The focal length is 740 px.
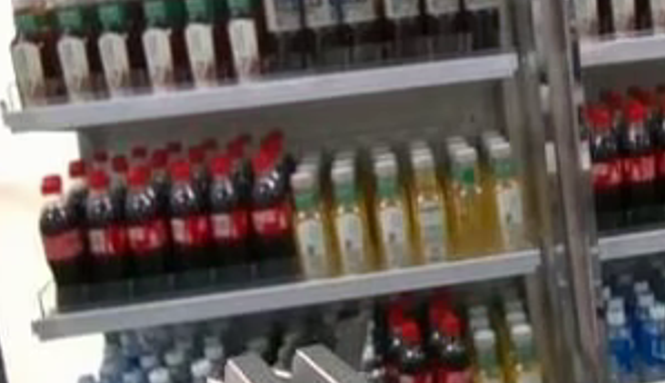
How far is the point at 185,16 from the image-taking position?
4.369 ft

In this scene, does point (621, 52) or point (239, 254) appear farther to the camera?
point (239, 254)

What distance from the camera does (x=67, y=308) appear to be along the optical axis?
4.561 ft

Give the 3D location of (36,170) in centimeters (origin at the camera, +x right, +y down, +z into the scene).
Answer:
(-66.9, -5.3, 185.5)

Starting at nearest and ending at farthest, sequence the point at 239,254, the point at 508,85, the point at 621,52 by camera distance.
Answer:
1. the point at 621,52
2. the point at 239,254
3. the point at 508,85

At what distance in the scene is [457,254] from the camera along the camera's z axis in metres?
1.333

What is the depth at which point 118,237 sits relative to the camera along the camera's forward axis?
4.455ft

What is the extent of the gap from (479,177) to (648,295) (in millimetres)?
432

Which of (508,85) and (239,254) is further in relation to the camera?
(508,85)

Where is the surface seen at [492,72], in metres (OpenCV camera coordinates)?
(0.281, -0.208, 1.253)

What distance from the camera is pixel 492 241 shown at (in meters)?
1.323

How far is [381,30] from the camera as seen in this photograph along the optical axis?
4.317ft

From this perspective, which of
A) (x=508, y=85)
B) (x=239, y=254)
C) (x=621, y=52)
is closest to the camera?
(x=621, y=52)

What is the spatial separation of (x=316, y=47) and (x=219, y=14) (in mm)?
177

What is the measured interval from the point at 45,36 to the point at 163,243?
0.403m

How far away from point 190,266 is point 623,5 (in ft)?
2.987

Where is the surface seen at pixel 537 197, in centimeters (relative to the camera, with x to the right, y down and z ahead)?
(36.4, 1.1, 126.9)

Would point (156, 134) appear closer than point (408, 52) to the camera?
No

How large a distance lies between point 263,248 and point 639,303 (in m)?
0.725

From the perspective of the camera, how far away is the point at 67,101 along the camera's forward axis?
53.70 inches

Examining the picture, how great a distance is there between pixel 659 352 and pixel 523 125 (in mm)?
499

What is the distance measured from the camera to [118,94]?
4.417ft

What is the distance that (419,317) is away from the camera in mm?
1420
